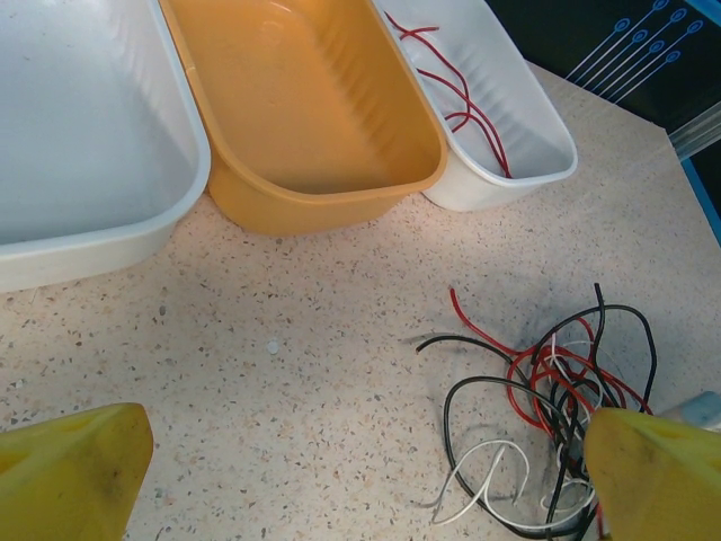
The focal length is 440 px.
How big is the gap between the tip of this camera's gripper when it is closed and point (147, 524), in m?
0.16

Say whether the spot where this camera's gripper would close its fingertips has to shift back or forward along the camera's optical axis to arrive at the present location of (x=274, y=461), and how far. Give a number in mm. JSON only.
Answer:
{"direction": "forward", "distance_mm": 138}

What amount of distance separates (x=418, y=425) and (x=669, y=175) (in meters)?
0.61

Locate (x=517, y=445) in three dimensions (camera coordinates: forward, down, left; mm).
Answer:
(305, 123, -110)

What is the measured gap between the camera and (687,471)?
66mm

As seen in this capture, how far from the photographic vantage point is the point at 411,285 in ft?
1.06

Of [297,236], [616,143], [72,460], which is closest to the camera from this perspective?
[72,460]

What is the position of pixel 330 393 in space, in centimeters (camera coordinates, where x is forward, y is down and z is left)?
(26.1, 7.4, 1.8)

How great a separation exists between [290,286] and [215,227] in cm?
5.9

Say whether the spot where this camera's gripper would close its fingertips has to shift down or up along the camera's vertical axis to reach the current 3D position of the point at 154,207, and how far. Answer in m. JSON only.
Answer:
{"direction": "up", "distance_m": 0.070}

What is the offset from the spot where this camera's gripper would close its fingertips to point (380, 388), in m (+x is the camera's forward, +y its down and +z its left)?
(0.185, 0.041, -0.011)

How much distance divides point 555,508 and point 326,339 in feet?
0.63

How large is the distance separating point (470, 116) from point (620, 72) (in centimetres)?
34.6

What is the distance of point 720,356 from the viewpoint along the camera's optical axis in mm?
488

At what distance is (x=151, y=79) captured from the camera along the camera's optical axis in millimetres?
252

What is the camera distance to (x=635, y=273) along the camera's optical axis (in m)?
0.48

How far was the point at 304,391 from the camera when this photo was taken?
0.25m

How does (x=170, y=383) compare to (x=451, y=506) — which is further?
(x=451, y=506)

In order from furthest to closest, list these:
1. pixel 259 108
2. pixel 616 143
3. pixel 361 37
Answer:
pixel 616 143 → pixel 361 37 → pixel 259 108

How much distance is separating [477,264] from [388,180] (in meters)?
0.10

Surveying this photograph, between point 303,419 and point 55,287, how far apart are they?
14.5 cm

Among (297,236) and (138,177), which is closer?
(138,177)

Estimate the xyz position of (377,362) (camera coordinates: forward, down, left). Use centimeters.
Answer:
(28.5, 6.0, -1.1)

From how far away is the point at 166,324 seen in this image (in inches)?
9.24

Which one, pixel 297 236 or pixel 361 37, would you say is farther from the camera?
pixel 361 37

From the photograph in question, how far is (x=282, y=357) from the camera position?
10.09 inches

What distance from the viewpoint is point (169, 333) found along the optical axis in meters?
0.23
